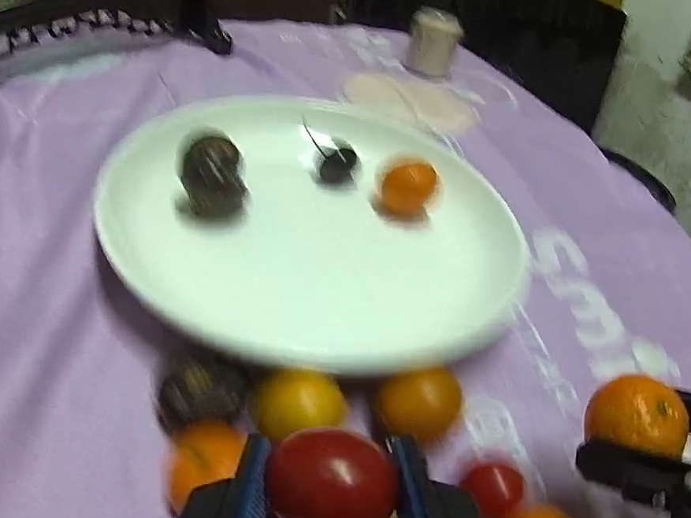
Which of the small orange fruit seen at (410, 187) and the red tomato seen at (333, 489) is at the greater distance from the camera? The small orange fruit
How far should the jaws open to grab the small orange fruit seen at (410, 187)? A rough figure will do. Approximately 4 cm
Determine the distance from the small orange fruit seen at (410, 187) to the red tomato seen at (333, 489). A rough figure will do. Approximately 24 cm
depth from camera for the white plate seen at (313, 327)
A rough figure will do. Approximately 24 cm
